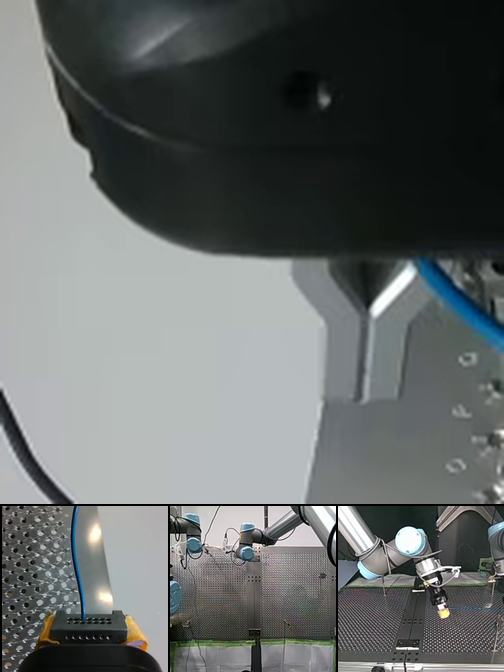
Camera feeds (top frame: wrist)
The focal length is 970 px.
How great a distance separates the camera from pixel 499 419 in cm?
32.0

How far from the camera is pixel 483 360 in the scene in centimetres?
33.4

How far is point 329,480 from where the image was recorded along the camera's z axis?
0.325 meters

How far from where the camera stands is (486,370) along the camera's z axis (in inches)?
13.06

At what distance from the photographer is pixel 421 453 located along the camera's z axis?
32.2cm
